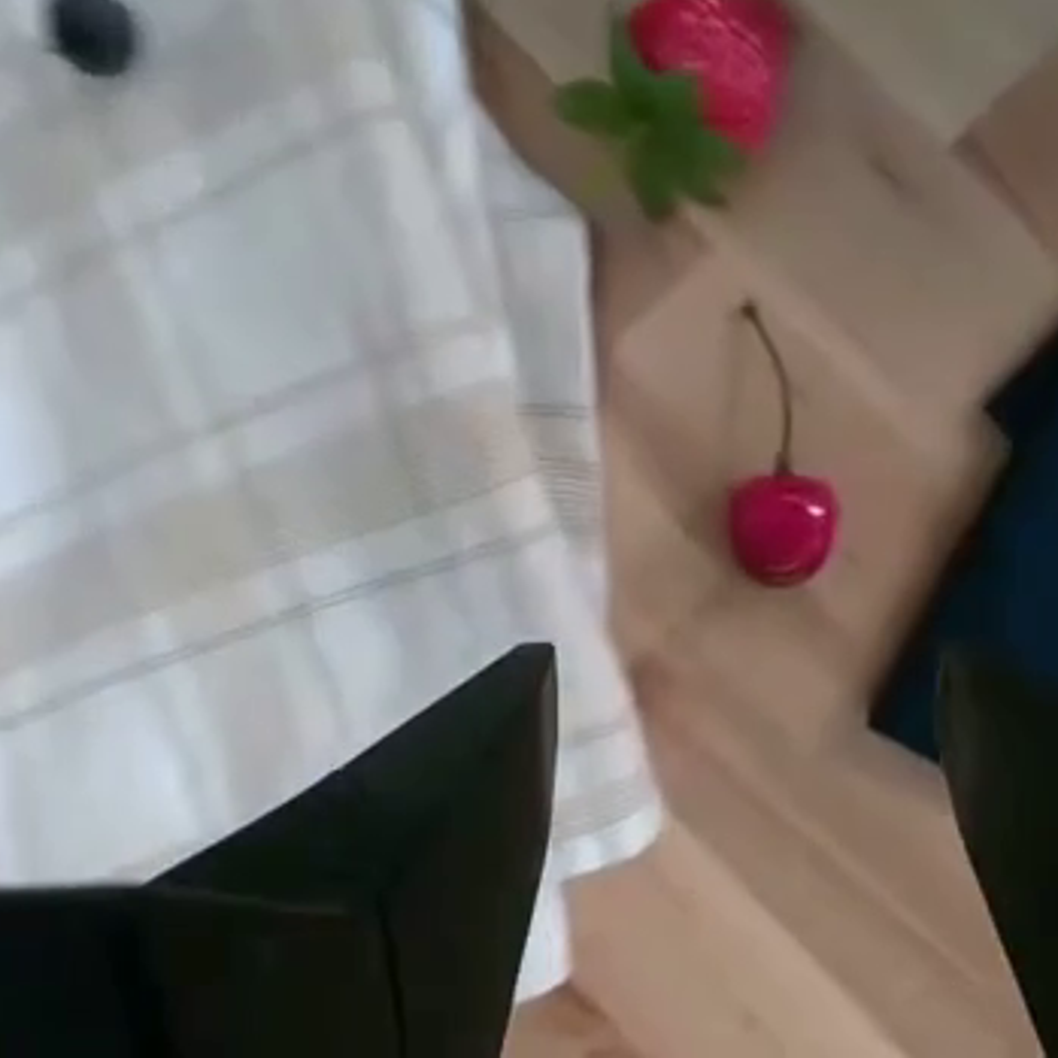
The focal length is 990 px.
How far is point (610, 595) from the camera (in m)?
0.206
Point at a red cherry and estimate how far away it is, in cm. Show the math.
Pixel: (780, 501)
Edges: (783, 474), (783, 583)
Size in pixels = 583 - 474 = 109 px
Actual size ≈ 2.0 cm
Depth = focal length * actual size / size in pixels = 990 * 2.0 / 109 = 18.2 cm
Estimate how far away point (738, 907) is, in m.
0.212
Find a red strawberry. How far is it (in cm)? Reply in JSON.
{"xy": [713, 31], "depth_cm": 16.4}
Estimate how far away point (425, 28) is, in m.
0.179
